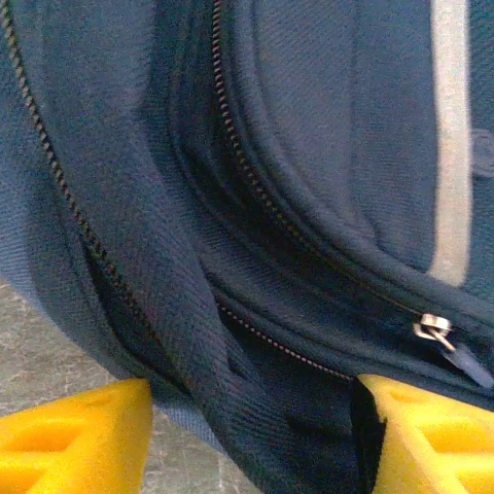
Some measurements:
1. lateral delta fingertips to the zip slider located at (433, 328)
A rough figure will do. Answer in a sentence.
Seen from the wrist camera, the zip slider located at (433, 328) is offset from the fingertips by 5 centimeters right.
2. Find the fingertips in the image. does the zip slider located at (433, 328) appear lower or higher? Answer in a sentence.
The zip slider located at (433, 328) is higher in the image.
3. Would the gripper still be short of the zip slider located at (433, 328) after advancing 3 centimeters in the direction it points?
No
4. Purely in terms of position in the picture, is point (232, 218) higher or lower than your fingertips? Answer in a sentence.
Point (232, 218) is higher in the picture.
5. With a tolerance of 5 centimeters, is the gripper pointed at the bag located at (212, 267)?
Yes
